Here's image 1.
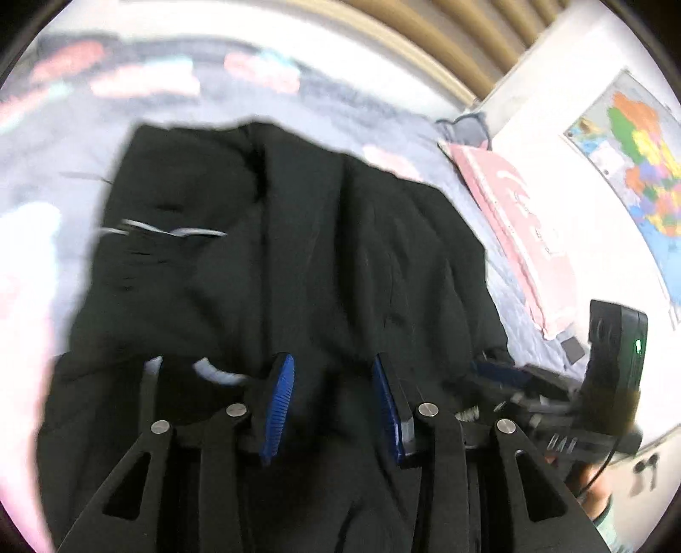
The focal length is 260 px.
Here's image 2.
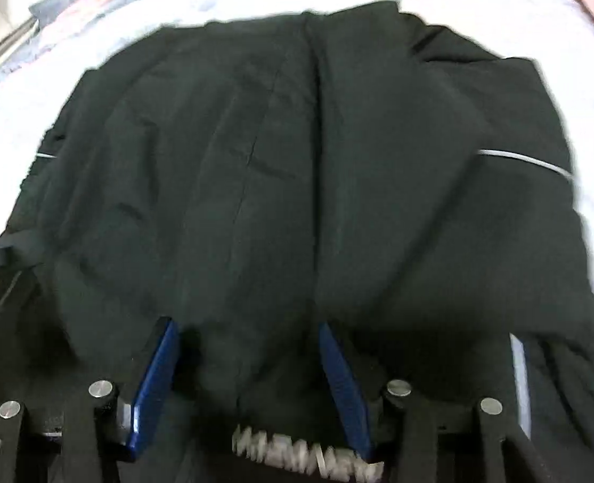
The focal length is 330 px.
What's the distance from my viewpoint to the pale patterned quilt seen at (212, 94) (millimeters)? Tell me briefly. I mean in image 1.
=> I'd estimate 345 mm.
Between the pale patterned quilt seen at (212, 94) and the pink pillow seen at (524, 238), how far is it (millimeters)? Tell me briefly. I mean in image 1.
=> approx 814 mm
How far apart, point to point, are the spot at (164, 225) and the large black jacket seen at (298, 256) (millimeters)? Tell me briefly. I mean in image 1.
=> My estimate is 97 mm.
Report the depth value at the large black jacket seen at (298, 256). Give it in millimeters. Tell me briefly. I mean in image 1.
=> It's about 151 mm away.
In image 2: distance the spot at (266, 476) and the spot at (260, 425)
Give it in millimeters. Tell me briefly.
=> Just about 25 mm.
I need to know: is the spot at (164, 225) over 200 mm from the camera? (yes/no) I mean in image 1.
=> no
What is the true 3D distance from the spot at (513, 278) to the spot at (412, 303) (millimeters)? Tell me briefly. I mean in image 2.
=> My estimate is 61 mm.
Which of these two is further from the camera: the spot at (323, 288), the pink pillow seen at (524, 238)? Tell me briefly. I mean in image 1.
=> I think the pink pillow seen at (524, 238).
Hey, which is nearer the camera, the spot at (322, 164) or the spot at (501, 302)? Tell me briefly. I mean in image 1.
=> The spot at (322, 164) is in front.
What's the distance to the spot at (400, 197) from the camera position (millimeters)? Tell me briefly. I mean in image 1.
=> Its depth is about 213 mm.
